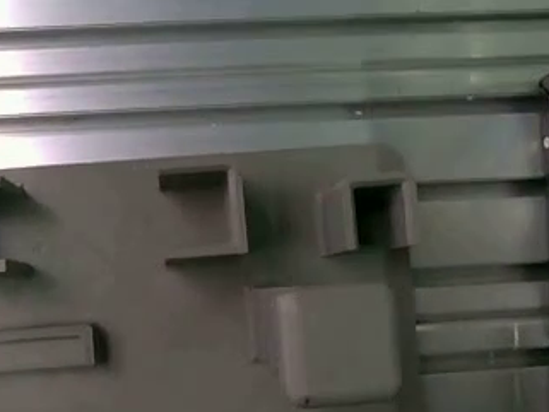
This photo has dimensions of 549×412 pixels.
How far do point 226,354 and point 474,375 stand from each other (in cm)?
11.6

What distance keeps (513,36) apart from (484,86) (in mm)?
28

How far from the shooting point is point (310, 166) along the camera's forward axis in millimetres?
311

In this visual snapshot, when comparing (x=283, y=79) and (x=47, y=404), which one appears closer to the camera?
(x=47, y=404)

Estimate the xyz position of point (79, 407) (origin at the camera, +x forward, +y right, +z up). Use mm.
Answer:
(281, -84, -87)

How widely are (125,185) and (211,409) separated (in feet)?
0.35

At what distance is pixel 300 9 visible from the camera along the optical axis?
1.069 ft

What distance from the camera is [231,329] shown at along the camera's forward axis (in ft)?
0.97

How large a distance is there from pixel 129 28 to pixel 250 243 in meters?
0.11

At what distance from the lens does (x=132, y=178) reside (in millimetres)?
297

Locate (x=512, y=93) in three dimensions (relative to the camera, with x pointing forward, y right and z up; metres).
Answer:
(0.337, 0.110, 0.052)

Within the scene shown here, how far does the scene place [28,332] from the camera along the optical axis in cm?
27.1

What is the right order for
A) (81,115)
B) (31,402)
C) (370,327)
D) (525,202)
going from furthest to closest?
(525,202), (81,115), (31,402), (370,327)

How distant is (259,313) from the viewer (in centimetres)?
27.0

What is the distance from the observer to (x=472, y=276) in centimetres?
32.5

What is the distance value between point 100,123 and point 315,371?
0.609ft

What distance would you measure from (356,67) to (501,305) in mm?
129

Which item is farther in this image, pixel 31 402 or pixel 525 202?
pixel 525 202

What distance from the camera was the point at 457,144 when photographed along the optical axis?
33.0 cm

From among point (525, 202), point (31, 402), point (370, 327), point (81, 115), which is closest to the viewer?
point (370, 327)

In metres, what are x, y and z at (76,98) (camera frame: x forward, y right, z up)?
(0.305, -0.090, 0.049)

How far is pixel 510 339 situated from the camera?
0.32 m

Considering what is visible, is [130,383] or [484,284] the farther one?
[484,284]
